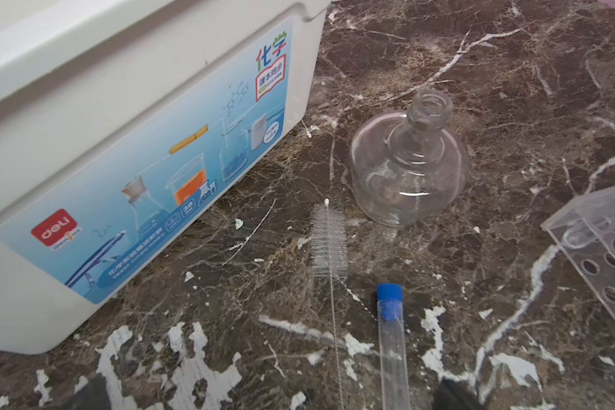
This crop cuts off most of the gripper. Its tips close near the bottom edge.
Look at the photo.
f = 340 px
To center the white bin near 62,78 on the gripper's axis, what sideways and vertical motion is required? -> 0.067 m left, 0.073 m up
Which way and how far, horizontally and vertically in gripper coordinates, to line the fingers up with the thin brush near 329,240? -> 0.045 m right, 0.039 m down
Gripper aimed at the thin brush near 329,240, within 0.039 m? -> no
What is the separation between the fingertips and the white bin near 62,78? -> about 0.114 m
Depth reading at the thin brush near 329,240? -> about 0.237 m
